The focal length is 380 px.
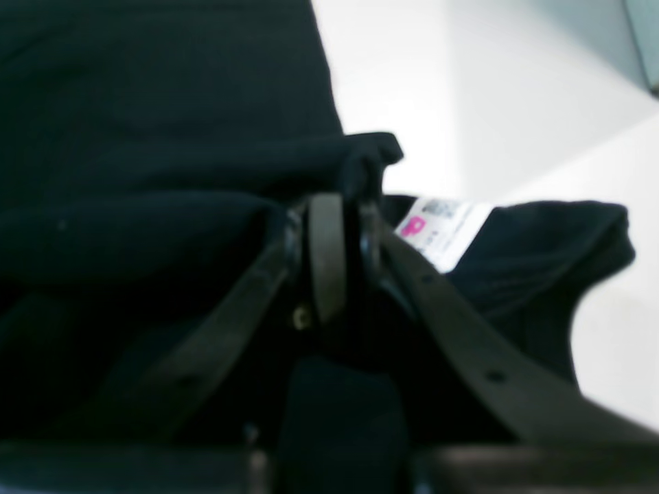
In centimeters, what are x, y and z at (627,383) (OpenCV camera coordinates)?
(14.5, 6.6, 17.5)

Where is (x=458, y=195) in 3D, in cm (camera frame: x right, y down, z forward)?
(6.5, -2.6, 18.8)

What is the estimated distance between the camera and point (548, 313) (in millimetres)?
162

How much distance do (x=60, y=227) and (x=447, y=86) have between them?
194 millimetres

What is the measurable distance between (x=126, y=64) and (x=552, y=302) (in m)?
0.22

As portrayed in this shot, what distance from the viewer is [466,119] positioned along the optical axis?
0.20 metres

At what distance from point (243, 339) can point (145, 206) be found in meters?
0.10

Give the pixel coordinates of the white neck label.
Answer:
(444, 226)

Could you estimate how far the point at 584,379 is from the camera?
0.556 feet

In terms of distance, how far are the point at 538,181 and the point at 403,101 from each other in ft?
0.28

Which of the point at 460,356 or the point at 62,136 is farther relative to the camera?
the point at 62,136

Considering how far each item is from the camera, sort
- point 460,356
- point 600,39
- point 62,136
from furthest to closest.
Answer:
point 600,39 > point 62,136 > point 460,356

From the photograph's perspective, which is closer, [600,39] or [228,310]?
[228,310]

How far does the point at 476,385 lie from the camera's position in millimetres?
55

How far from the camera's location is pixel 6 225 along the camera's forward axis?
0.473ft

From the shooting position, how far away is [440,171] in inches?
7.47

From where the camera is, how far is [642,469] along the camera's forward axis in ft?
0.12

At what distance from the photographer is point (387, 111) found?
0.20 metres
